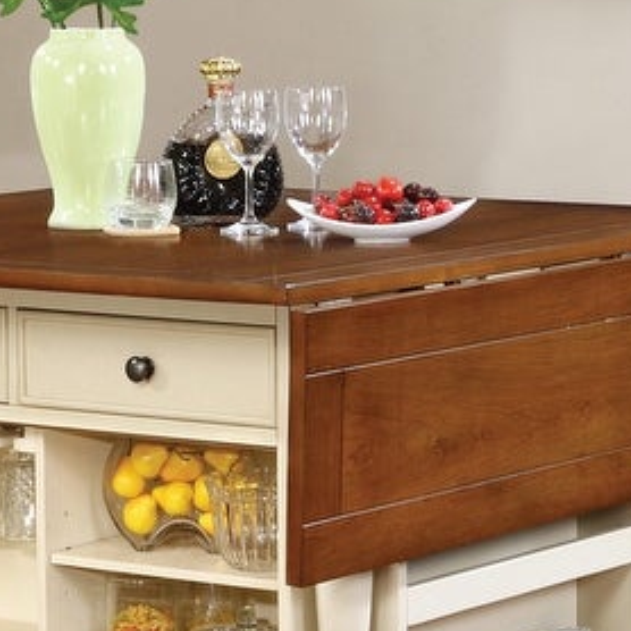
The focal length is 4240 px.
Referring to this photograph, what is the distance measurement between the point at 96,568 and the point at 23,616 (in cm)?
61

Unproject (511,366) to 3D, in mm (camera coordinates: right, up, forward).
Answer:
(222, -58, 4812)

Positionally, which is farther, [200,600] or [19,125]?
[19,125]

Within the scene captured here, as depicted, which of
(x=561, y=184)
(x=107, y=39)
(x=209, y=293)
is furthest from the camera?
(x=561, y=184)

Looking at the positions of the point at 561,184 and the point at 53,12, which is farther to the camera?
the point at 561,184

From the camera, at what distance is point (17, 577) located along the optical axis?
5.48m

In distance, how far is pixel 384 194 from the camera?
506cm

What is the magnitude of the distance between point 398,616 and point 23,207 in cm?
120

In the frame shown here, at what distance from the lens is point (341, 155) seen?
8486 mm

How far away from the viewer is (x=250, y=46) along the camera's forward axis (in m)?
8.59

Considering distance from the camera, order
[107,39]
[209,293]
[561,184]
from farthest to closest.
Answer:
[561,184]
[107,39]
[209,293]

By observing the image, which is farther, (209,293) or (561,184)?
(561,184)

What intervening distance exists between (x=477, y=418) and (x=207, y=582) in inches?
14.0

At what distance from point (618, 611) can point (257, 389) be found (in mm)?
991

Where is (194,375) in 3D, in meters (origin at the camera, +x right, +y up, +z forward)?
(-0.13, -0.07, 4.60)

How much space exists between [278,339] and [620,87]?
3552 millimetres

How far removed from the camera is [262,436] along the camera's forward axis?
4529 millimetres

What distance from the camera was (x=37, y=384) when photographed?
189 inches

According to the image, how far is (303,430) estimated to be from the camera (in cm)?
439

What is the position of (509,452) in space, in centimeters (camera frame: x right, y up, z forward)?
(22, -16, 483)

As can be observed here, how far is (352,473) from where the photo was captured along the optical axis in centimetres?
449

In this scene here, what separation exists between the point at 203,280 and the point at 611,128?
3.60 m

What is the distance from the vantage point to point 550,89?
808 centimetres
